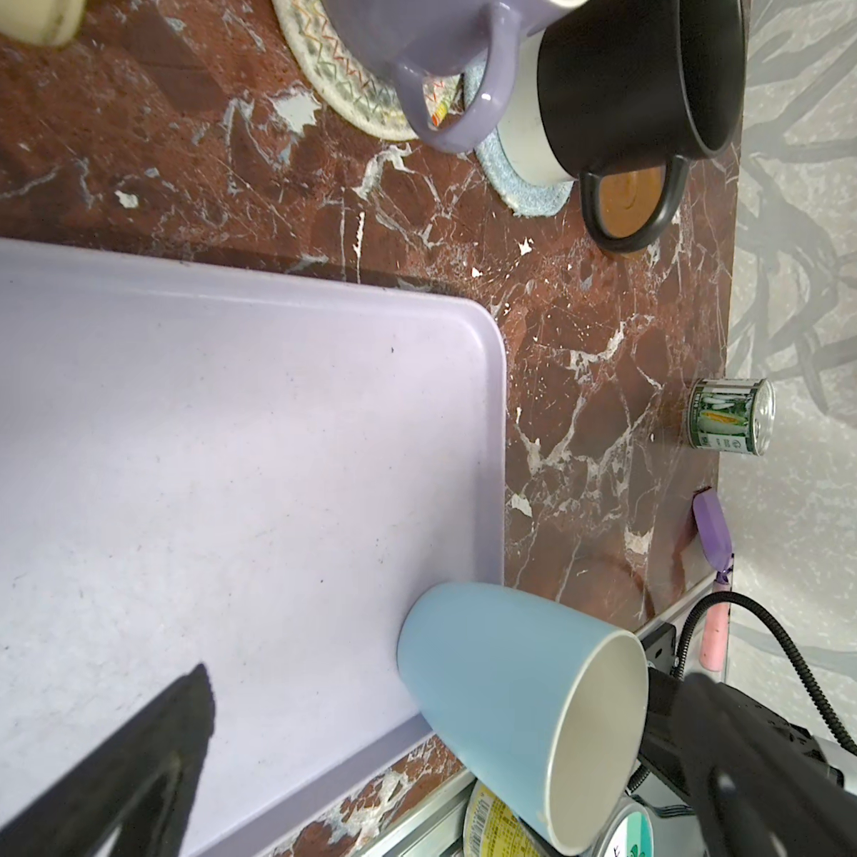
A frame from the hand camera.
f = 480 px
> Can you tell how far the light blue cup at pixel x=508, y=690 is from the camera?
19.3 centimeters.
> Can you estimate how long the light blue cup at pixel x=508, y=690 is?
12.0 centimeters.
